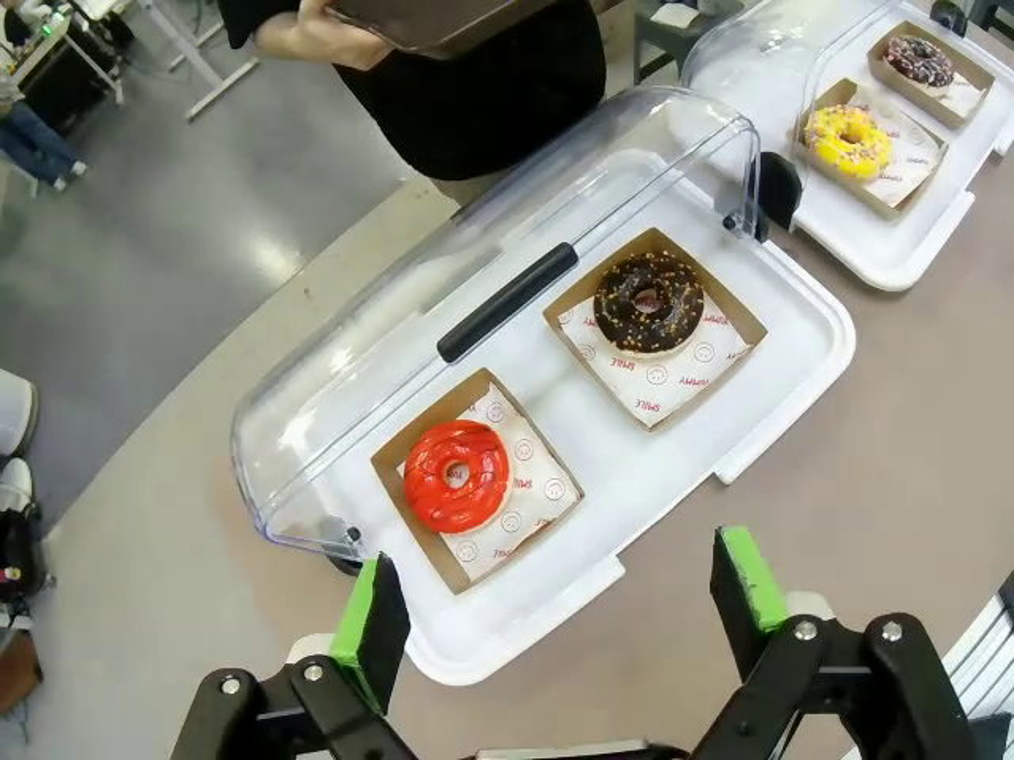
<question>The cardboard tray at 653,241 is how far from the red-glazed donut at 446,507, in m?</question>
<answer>About 0.285 meters.</answer>
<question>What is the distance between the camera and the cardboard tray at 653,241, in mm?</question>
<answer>About 480 millimeters from the camera.</answer>
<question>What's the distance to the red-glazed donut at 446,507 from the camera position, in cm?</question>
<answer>45.1 centimeters or so.</answer>
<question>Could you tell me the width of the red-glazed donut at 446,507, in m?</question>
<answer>Probably around 0.086 meters.</answer>
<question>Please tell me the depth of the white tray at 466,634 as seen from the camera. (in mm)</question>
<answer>It's roughly 434 millimeters from the lens.</answer>
